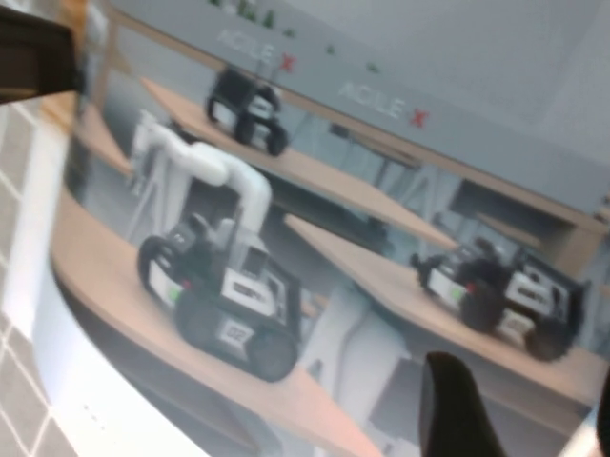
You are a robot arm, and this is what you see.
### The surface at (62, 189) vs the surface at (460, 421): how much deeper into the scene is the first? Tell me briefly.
5.4 inches, approximately.

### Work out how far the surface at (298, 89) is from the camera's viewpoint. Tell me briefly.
Around 5.9 inches.

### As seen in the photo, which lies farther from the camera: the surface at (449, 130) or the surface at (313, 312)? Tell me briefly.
Looks like the surface at (313, 312).

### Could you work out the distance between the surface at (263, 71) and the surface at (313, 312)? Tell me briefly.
Looks like 2.6 inches.

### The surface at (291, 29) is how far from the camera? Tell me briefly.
Roughly 5.9 inches.

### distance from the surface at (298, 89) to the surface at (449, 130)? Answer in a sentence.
The distance is about 1.7 inches.

